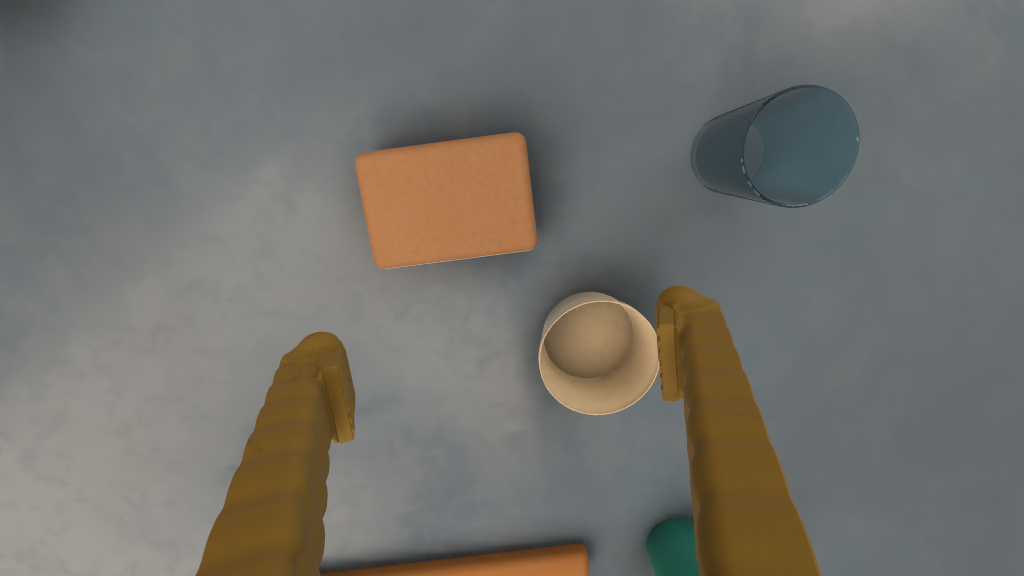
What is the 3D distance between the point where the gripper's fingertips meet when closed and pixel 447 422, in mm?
266

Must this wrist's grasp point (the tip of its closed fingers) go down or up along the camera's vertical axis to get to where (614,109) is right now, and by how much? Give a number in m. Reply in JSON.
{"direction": "up", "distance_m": 0.177}

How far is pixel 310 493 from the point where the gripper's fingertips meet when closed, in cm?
11.9

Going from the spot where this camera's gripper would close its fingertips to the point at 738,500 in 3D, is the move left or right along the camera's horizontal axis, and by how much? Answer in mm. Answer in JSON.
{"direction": "right", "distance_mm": 47}

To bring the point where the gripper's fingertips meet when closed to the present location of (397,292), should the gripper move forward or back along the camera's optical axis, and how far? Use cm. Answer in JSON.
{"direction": "forward", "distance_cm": 21.0}

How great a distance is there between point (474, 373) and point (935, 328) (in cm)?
42.9

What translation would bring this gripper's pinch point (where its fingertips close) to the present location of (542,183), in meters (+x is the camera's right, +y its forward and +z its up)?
(0.030, 0.189, 0.118)

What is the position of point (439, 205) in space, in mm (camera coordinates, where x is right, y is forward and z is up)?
(-55, 370, 62)

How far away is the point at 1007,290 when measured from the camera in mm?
447

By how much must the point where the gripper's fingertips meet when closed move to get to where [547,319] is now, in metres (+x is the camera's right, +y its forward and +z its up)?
(0.036, 0.203, 0.001)

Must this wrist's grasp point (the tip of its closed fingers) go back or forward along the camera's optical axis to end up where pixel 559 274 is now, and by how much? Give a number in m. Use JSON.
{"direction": "forward", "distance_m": 0.208}

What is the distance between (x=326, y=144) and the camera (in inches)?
16.23

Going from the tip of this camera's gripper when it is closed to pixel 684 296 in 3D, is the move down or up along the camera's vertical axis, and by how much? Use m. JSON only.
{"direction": "up", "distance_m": 0.025}

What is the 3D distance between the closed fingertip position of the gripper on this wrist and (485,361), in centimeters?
23.0

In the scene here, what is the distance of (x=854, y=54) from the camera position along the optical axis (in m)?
0.400

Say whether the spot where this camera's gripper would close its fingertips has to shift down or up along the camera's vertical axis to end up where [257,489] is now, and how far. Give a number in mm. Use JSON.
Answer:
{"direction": "down", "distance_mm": 19}

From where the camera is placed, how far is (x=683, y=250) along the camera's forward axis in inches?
17.16

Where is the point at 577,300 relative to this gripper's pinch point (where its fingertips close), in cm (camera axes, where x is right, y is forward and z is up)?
(5.8, 17.5, 1.8)

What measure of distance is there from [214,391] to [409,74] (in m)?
0.340

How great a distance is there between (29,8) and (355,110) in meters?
0.261
